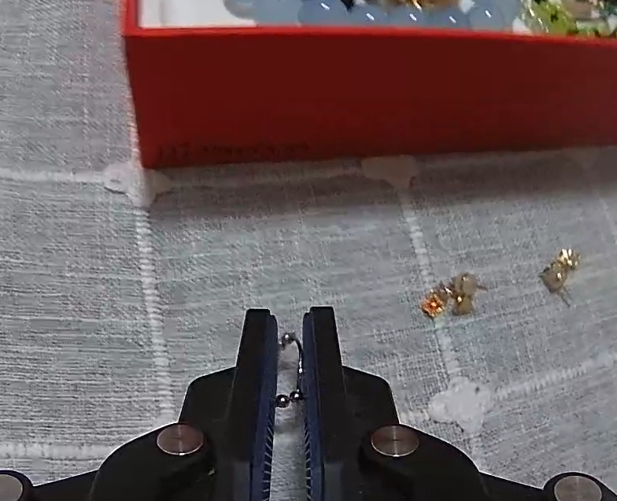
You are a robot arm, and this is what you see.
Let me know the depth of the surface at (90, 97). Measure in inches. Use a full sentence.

The distance from the camera to the surface at (90, 97) is 5.9 inches.

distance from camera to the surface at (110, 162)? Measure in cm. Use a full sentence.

From where the picture was taken, the surface at (110, 162) is about 14.7 centimeters away.

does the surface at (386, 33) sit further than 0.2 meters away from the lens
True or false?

false

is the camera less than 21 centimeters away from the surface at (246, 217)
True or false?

true

